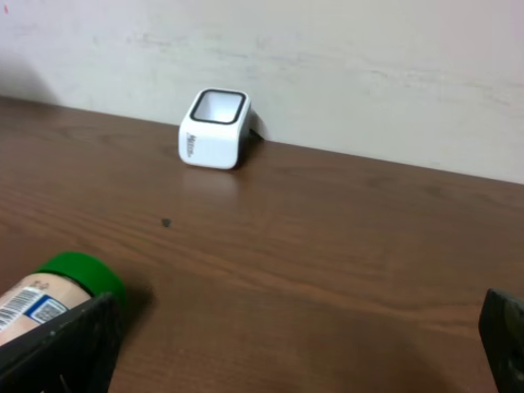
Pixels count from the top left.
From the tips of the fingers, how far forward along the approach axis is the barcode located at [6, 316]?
81 millimeters
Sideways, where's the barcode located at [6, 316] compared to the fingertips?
left: 167 millimeters
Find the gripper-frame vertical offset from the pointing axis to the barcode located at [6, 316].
down: 75 millimeters
